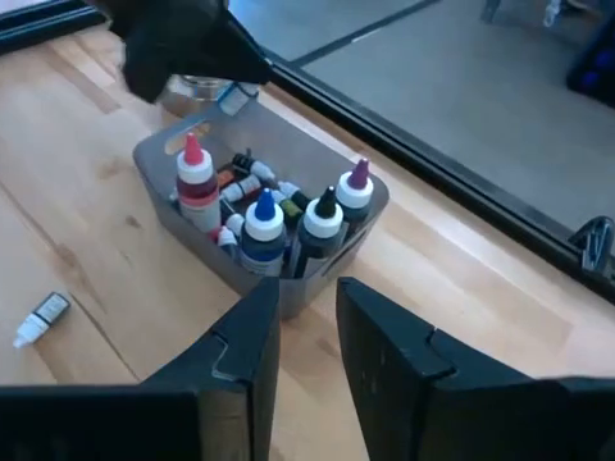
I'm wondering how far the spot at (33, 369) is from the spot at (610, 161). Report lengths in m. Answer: They're about 2.407 meters apart.
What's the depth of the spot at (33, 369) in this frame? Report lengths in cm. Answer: About 30.1 centimeters from the camera.
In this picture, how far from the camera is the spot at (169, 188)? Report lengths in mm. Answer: Estimated at 371 millimeters.
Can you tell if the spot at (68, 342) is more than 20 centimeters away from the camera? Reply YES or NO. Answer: YES
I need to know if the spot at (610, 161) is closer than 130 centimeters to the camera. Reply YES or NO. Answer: NO
